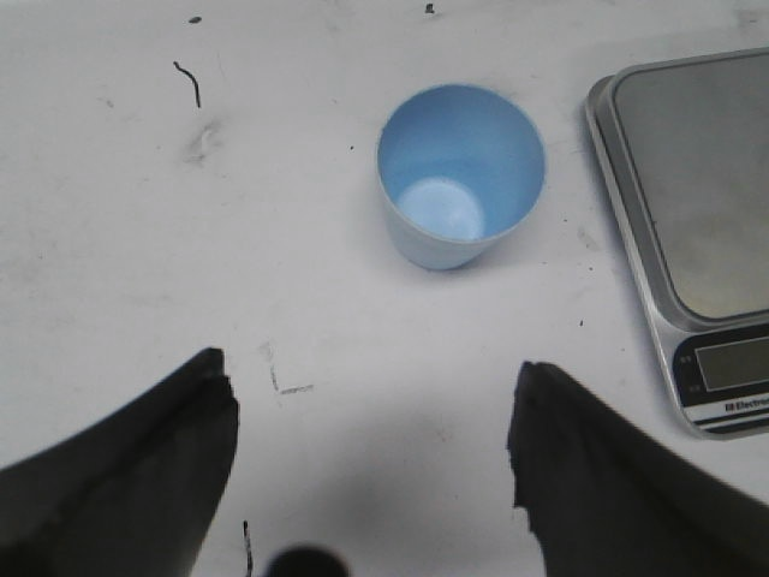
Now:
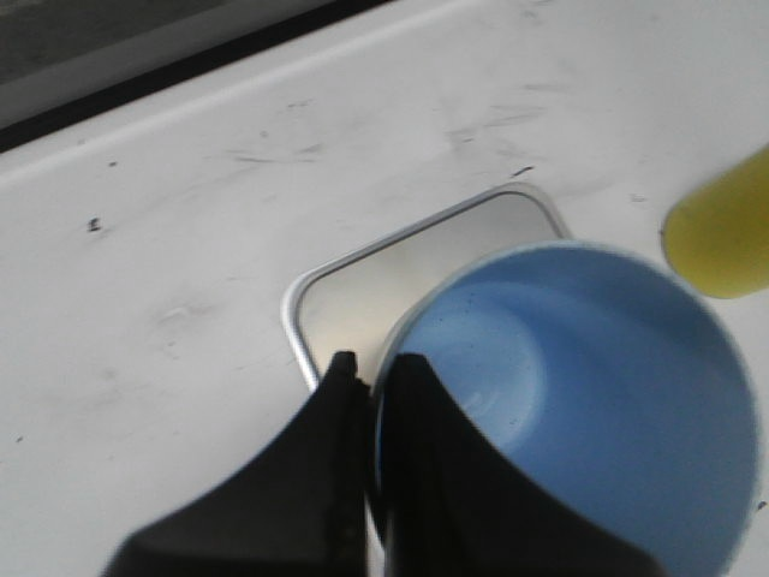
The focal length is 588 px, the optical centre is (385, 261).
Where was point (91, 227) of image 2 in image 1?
[428, 10]
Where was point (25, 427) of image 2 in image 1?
[354, 141]
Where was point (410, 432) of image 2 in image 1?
on the gripper
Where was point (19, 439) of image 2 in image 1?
[348, 149]
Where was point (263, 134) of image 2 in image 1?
out of view
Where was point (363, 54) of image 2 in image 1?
out of view
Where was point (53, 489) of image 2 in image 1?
[368, 192]
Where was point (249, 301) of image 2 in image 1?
[544, 97]
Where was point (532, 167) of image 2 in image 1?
out of view
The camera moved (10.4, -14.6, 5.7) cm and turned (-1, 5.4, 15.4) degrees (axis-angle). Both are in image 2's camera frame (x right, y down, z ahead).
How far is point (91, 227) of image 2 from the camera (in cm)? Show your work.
In image 1: (428, 10)
Lens distortion: small
Without the rotation = (428, 10) rotated by (1, -5.4, -15.4) degrees = (303, 2)
Disparity in y = 2 - 227 = -225 px
Pixels from centre = 2 - 261 = -259 px
Depth = (focal length * move down - pixels from centre * move ahead) / disparity = (588 * (-14.6) - (-259) * 5.7) / (-225) = (-8584.8 - (-1476.3)) / (-225) = -7108.5 / (-225) = 31.6 cm
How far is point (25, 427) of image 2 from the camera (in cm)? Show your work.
In image 1: (354, 141)
Lens distortion: small
Without the rotation = (354, 141) rotated by (1, -5.4, -15.4) degrees = (266, 149)
Disparity in y = 149 - 427 = -278 px
Pixels from centre = 149 - 261 = -112 px
Depth = (focal length * move down - pixels from centre * move ahead) / disparity = (588 * (-14.6) - (-112) * 5.7) / (-278) = (-8584.8 - (-638.4)) / (-278) = -7946.4 / (-278) = 28.6 cm
